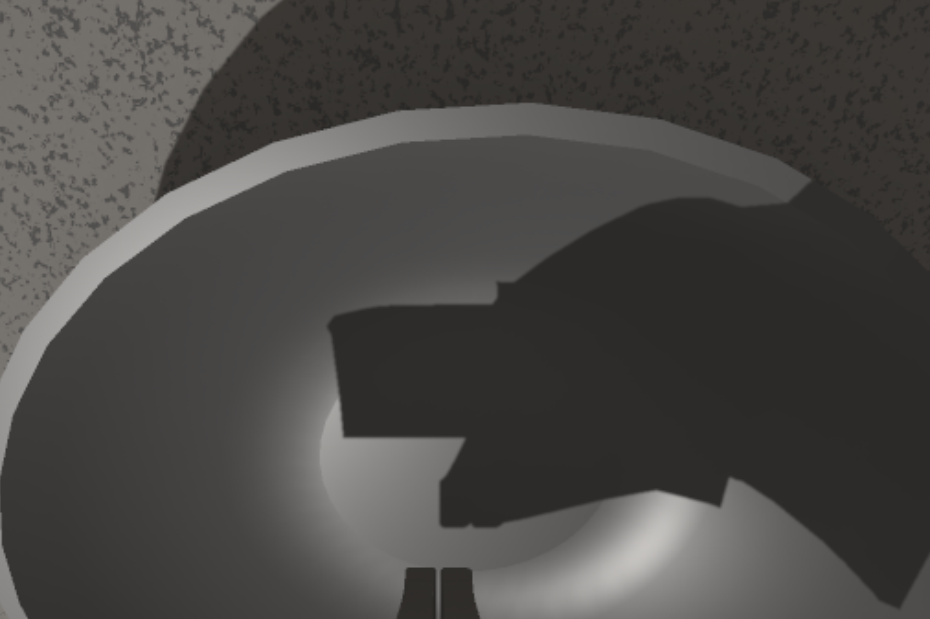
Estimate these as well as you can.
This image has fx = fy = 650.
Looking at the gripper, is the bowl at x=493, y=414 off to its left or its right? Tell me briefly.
The bowl? right.
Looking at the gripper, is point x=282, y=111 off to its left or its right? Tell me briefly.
Point x=282, y=111? left.
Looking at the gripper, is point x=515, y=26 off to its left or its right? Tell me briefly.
Point x=515, y=26? right.
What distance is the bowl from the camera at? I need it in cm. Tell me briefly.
Roughly 12.8 centimeters.
